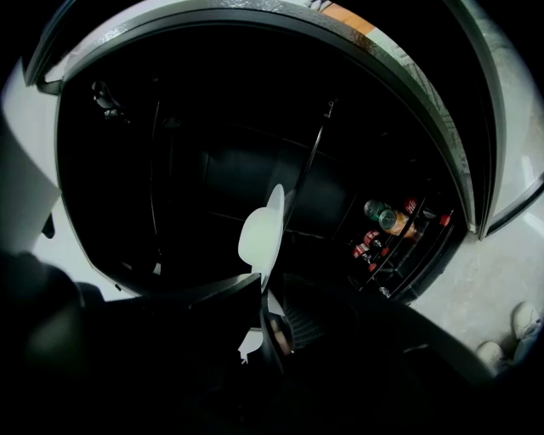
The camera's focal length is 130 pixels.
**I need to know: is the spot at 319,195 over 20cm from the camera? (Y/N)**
Y

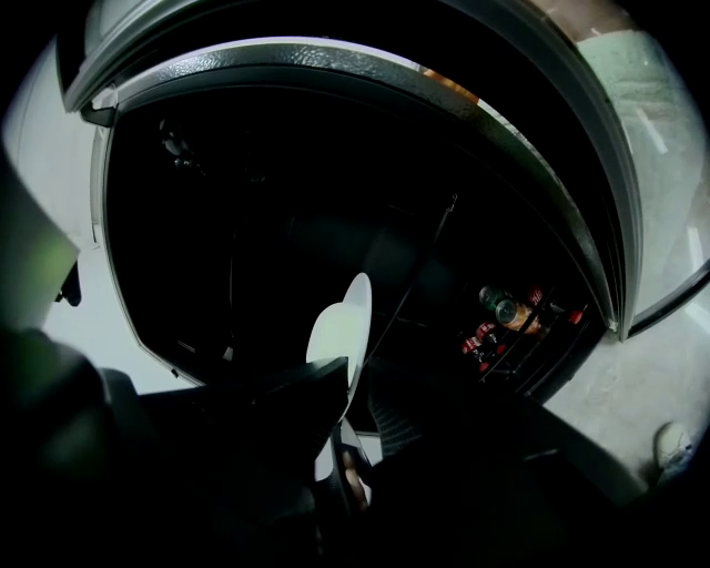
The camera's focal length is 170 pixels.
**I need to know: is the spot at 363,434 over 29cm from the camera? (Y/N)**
N

